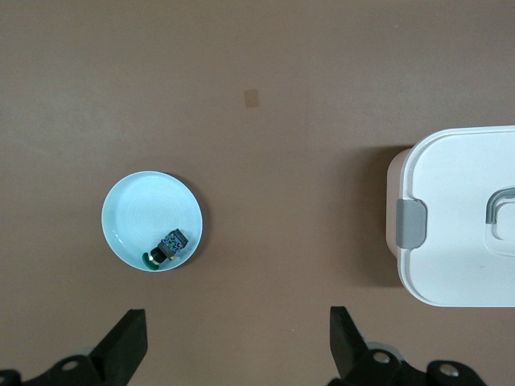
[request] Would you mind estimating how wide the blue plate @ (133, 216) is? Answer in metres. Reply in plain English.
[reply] The span of the blue plate @ (133, 216) from edge to edge is 0.185 m.
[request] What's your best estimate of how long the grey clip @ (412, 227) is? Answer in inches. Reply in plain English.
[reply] The physical length of the grey clip @ (412, 227) comes to roughly 2.6 in.
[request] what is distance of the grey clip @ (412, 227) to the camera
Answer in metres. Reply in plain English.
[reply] The distance from the camera to the grey clip @ (412, 227) is 0.397 m.
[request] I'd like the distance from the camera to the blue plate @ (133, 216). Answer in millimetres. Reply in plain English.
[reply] The camera is separated from the blue plate @ (133, 216) by 574 mm.
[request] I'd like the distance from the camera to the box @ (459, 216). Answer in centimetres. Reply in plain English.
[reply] Seen from the camera, the box @ (459, 216) lies at a depth of 39.3 cm.
